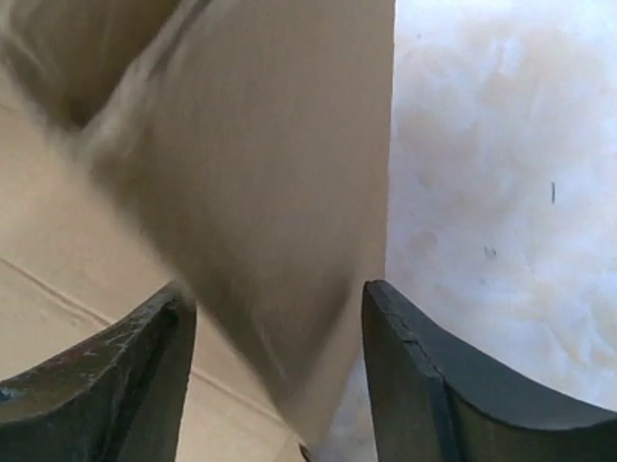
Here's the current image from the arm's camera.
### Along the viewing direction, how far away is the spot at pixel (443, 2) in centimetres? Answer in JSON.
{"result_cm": 23.5}

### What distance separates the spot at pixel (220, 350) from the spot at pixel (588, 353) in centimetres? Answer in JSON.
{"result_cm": 12.9}

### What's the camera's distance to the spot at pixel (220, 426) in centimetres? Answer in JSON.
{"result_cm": 22.1}

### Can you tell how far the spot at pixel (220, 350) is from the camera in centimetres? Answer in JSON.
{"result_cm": 22.7}

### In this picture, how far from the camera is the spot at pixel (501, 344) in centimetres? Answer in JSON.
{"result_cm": 20.5}

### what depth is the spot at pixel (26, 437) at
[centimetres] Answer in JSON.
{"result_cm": 5.3}

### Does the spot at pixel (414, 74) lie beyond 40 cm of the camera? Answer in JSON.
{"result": false}

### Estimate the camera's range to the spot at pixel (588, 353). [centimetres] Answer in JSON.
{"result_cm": 19.8}

